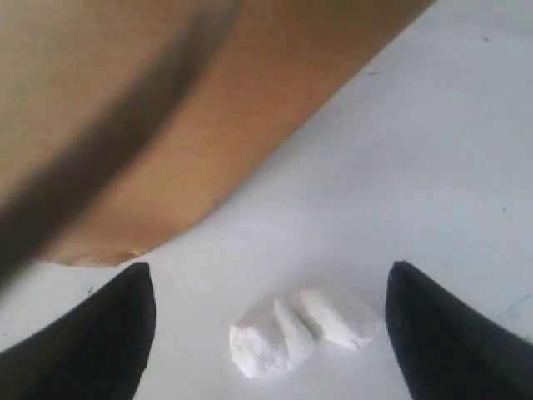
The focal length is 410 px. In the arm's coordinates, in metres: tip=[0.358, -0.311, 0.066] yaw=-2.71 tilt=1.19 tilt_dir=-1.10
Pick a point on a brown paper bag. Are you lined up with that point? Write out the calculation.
Brown paper bag: pixel (289, 52)
Where the gripper would land if it went straight down: (284, 364)
Offset right in the image ≈ 0.010 m
Offset up in the image ≈ 0.029 m
Image right, in the arm's axes = (cos(yaw), sin(yaw)) = (cos(-2.71), sin(-2.71)) = (-0.908, -0.418)
Image up, in the arm's axes = (-sin(yaw), cos(yaw)) = (0.418, -0.908)
Move = offset right · image right + offset up · image up = 0.010 · (-0.908, -0.418) + 0.029 · (0.418, -0.908) = (0.003, -0.031) m
Target = tip + move = (0.358, -0.311) + (0.003, -0.031) = (0.361, -0.342) m
Distance to move = √(0.003² + (-0.031)²) = 0.031 m
Lined up (within 0.02 m)? 0.031 ≥ 0.02, so no
